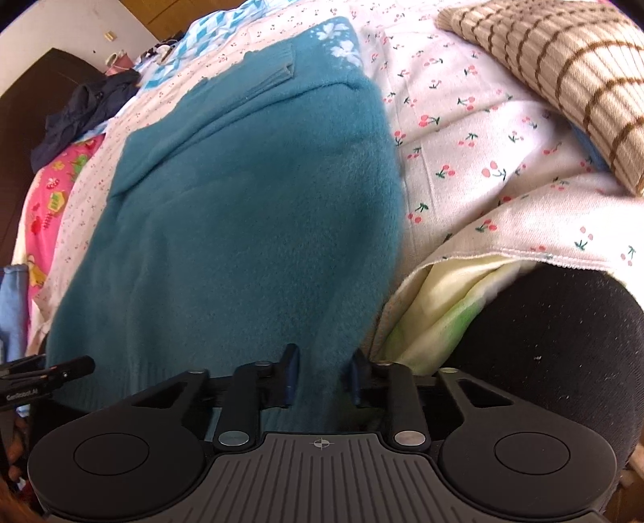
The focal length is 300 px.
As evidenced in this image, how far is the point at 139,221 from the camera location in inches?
11.98

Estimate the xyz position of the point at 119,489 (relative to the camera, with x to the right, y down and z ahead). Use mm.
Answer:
(-37, 39, 35)

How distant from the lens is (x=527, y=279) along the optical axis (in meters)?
0.13

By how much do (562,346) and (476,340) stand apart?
47mm

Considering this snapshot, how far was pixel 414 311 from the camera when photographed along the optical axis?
0.15 meters

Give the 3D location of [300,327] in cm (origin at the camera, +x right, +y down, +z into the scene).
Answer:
(-1.3, 2.9, 17.5)

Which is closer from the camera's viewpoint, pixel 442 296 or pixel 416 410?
pixel 416 410

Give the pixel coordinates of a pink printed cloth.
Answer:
[52,193]

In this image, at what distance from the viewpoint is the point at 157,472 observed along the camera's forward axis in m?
0.04

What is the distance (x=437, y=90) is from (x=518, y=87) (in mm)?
71

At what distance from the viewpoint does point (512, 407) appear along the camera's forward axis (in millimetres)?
61

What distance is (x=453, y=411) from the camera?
0.221 feet

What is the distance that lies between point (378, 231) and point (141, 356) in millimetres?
203

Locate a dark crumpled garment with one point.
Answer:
(85, 113)

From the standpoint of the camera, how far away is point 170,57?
852 millimetres

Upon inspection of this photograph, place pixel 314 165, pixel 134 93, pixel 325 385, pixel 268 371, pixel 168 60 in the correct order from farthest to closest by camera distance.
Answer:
pixel 168 60 > pixel 134 93 > pixel 314 165 > pixel 325 385 > pixel 268 371

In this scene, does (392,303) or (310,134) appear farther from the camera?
(310,134)

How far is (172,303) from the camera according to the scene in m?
0.23

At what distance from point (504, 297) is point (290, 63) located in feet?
1.06
